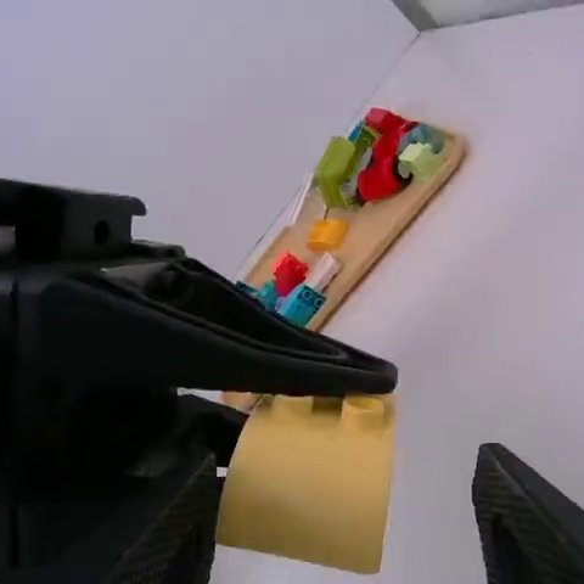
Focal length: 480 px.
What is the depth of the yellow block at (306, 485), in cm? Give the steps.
Actual size: about 3.5 cm
Edge pixels: (297, 558), (317, 398)
Size in pixels = sqrt((317 - 297)^2 + (558 - 398)^2) = 161 px
Distance = focal length * actual size / size in pixels = 480 * 3.5 / 161 = 10.4 cm
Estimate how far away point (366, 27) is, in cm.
72.7
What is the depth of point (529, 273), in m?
0.306
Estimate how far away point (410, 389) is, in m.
0.334
